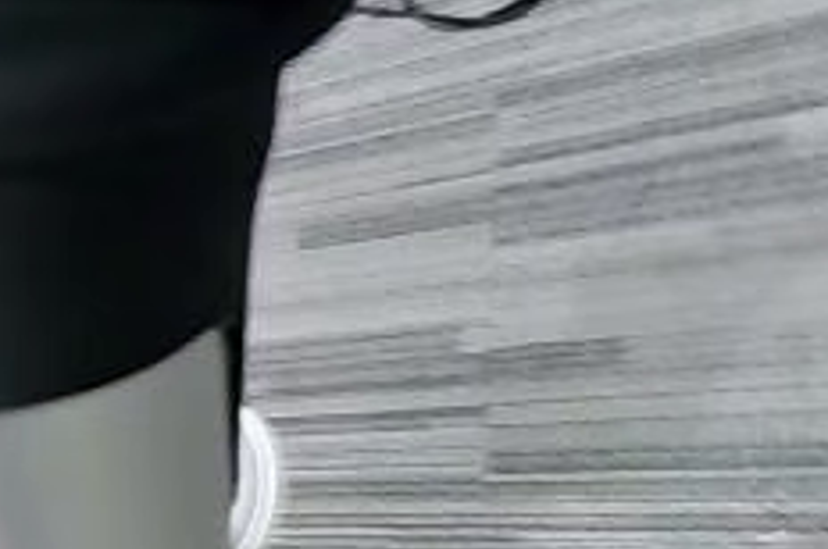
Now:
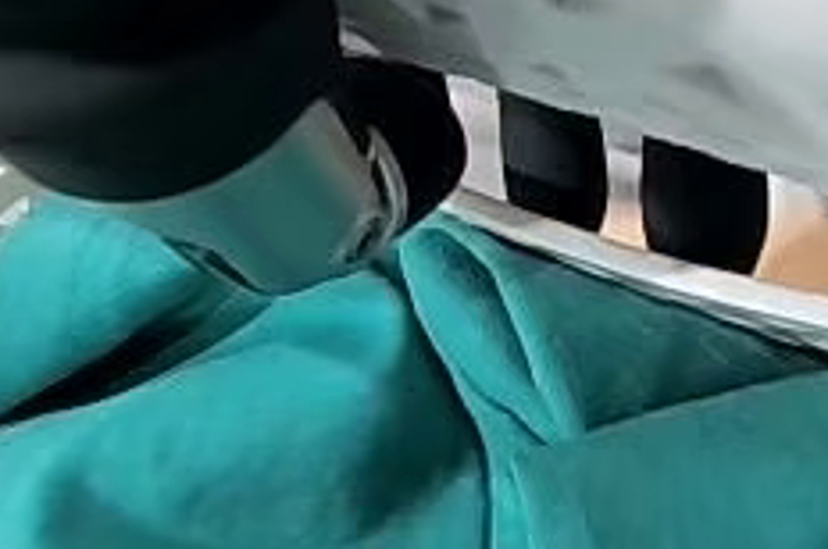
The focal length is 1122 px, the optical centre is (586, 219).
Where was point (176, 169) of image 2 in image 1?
on the gripper
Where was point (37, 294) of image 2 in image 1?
out of view
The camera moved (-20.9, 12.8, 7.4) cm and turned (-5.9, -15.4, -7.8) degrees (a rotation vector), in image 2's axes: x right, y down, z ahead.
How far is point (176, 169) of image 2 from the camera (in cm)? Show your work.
Same point in image 1: it moves with the camera, so can't triangulate
Depth: about 8.0 cm
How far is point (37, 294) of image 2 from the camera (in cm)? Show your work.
Same point in image 1: out of view, so can't triangulate
Depth: about 15.8 cm
